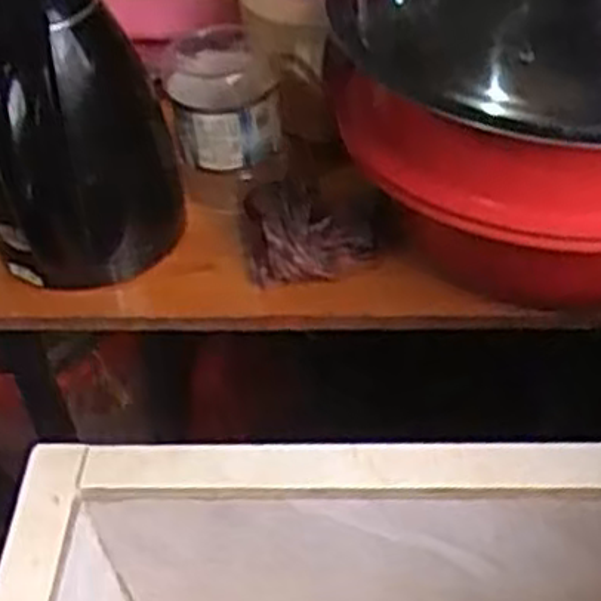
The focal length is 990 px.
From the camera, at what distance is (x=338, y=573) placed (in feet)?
2.144

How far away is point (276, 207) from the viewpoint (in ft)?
2.465

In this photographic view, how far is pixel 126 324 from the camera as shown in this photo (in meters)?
0.749

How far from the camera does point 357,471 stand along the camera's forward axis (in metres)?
0.605

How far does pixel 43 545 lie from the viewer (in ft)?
1.911

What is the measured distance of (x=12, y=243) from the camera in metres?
0.748

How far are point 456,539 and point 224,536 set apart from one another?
0.150 m

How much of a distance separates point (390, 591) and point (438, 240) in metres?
0.251

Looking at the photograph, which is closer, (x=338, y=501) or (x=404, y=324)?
(x=338, y=501)

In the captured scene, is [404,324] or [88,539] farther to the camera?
[404,324]

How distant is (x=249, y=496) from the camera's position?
60.7cm

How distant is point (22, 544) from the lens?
57.9 centimetres

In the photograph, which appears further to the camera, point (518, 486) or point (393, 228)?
point (393, 228)

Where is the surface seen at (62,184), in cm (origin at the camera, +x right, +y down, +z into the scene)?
(-17.1, -8.2, 73.4)

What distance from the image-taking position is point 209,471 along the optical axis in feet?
1.991

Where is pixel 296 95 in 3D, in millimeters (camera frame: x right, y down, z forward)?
(-3, -163, 819)

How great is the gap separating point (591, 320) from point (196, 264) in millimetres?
300

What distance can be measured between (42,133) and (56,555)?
0.297 meters

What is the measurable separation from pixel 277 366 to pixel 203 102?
1.529 ft

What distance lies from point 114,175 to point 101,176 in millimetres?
10

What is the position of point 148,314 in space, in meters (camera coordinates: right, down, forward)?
(-0.113, 0.012, 0.745)
